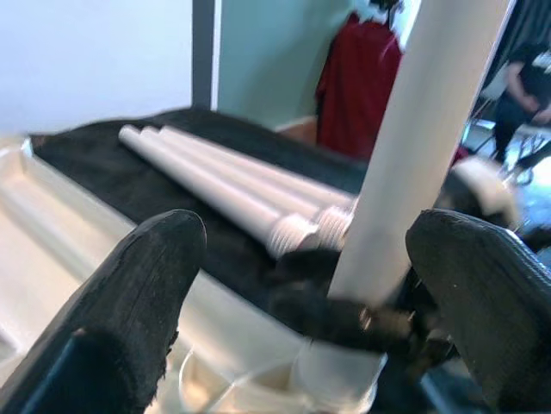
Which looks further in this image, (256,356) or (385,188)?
(256,356)

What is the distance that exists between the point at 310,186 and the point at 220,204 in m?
0.109

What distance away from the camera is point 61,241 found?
0.303 m

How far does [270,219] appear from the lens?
35.4 centimetres

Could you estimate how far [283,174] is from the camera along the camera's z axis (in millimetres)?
447

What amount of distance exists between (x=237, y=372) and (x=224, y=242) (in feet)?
0.502

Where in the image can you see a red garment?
[362, 78]

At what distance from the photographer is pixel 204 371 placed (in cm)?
21.6

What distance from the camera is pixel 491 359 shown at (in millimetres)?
67

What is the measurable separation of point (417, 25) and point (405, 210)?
7.6cm

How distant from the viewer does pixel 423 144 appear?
147 mm

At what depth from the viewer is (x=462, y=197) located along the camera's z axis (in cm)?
15.9

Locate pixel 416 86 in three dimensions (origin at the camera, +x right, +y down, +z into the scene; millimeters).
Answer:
(56, -50, 143)

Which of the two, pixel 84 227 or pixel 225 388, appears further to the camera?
pixel 84 227

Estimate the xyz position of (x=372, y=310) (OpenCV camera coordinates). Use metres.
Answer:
(0.044, 0.050, 0.169)

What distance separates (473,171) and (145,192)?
35.4 centimetres

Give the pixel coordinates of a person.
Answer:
(527, 78)

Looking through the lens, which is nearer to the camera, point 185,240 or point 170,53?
point 185,240

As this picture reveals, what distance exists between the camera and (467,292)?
0.246 ft

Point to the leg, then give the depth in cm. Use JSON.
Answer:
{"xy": [421, 147], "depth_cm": 14.7}
